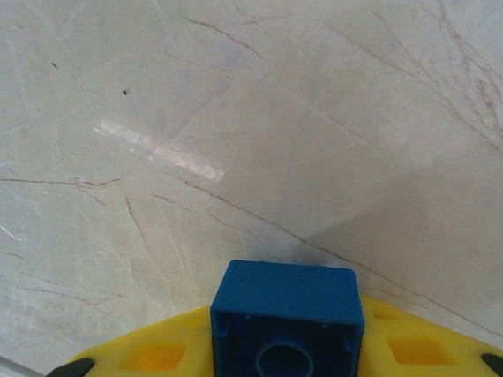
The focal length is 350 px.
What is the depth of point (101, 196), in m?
0.096
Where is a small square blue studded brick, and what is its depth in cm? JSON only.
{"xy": [289, 323], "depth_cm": 7.3}
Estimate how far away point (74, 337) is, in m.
0.116
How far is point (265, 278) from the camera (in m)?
0.082
